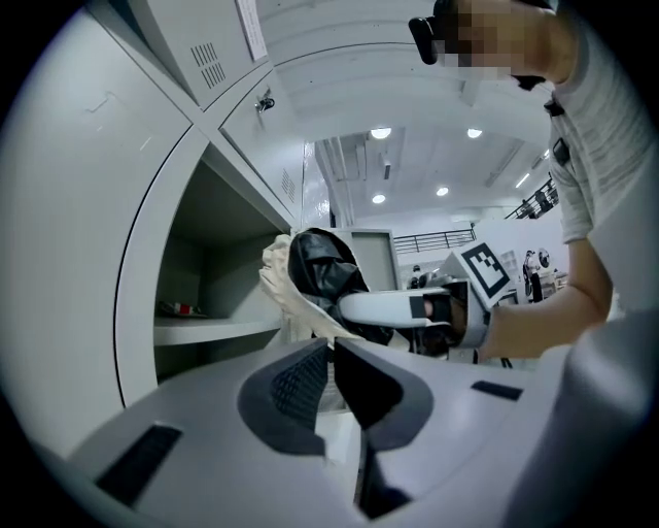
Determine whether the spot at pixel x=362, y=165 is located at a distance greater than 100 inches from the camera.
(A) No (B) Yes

B

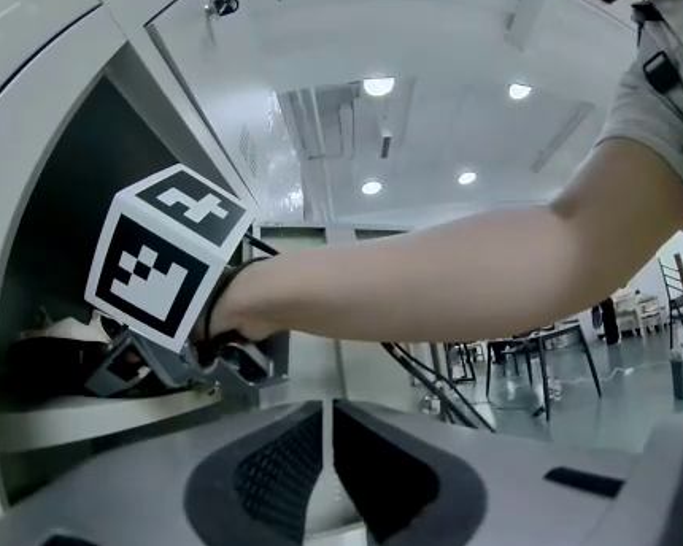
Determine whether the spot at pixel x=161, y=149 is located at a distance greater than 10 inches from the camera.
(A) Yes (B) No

B

